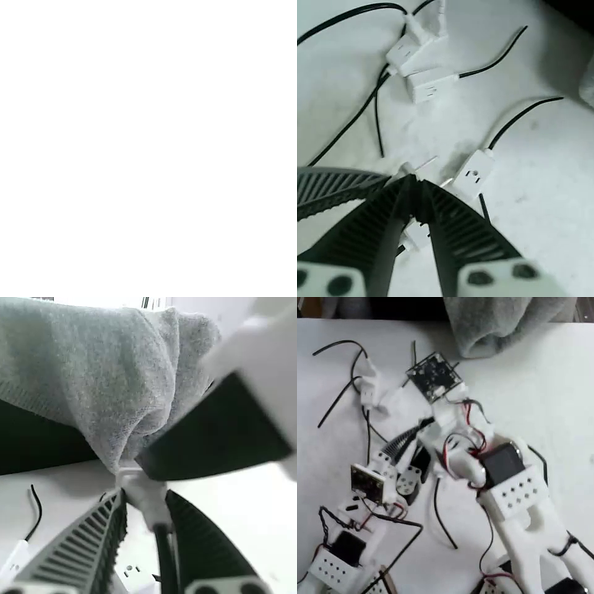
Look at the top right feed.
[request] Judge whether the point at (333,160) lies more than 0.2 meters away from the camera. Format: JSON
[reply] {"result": true}
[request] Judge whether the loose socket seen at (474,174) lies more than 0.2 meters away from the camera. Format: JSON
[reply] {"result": true}
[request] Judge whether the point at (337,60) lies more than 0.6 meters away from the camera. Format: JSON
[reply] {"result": false}
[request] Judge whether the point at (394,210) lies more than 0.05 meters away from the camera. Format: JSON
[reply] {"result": true}
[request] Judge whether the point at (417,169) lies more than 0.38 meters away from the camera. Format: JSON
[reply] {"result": false}
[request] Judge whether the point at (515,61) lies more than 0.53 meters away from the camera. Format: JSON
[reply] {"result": false}
